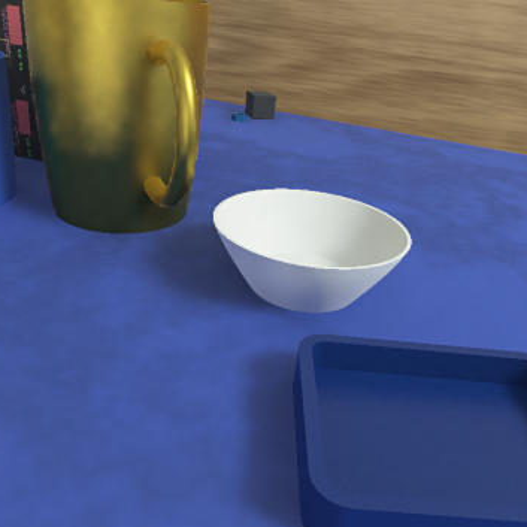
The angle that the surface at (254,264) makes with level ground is 61 degrees.
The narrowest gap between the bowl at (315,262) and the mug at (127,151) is 16 mm.
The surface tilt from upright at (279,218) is 31 degrees.
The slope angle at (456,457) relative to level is 0 degrees.
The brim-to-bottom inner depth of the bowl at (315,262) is 29 mm.
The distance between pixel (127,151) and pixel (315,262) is 109 mm.
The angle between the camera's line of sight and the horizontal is 27 degrees.
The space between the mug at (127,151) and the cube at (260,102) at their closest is 246 mm.
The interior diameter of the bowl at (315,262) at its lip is 87 mm.
